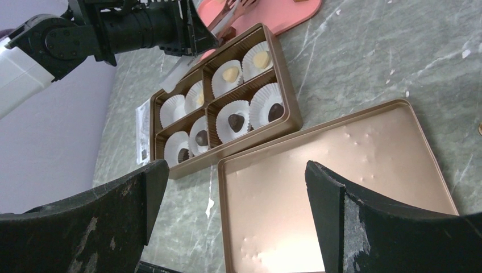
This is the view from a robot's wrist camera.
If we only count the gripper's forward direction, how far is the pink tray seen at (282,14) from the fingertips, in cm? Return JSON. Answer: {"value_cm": 41.0}
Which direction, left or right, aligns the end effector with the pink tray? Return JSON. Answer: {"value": "right"}
